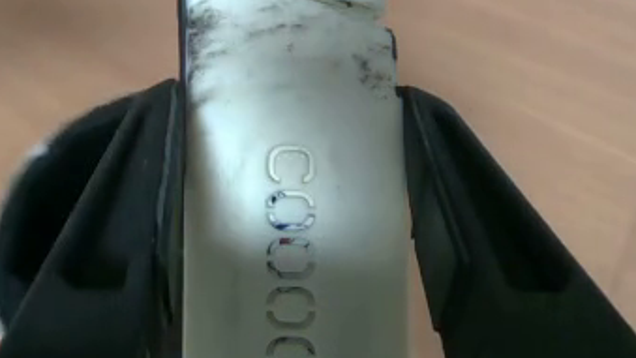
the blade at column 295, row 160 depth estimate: 11.7 cm
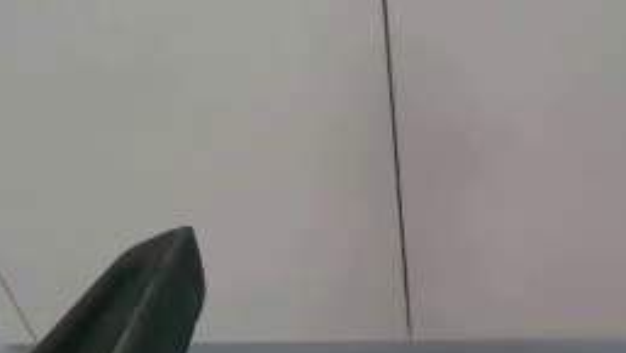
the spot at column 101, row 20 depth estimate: 65.4 cm
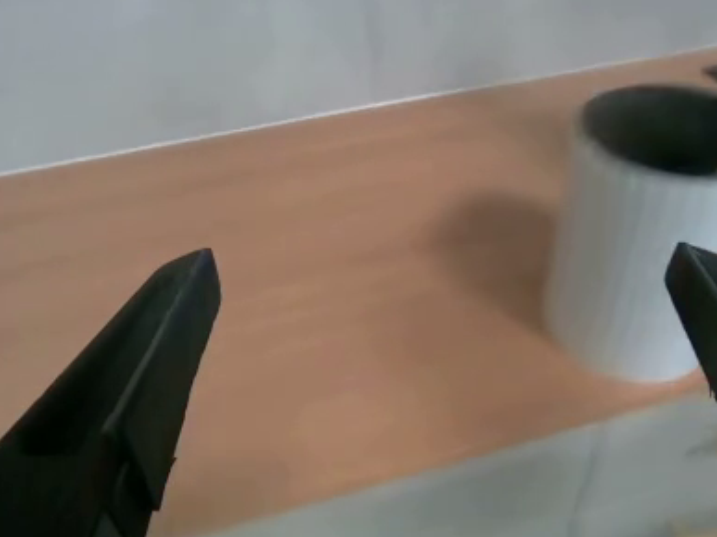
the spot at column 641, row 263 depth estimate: 41.5 cm
